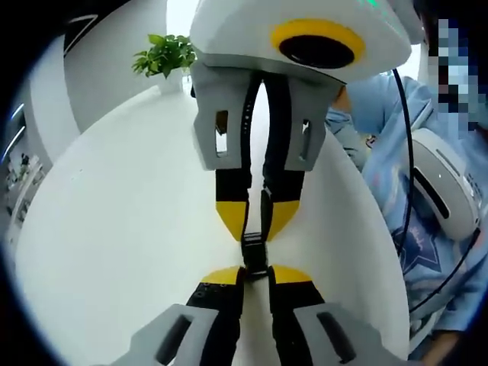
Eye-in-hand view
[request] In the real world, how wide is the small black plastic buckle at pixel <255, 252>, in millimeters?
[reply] approximately 19 millimeters
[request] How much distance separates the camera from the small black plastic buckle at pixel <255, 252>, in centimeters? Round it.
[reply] approximately 13 centimeters
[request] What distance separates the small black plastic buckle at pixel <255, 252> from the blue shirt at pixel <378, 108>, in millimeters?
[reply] approximately 301 millimeters
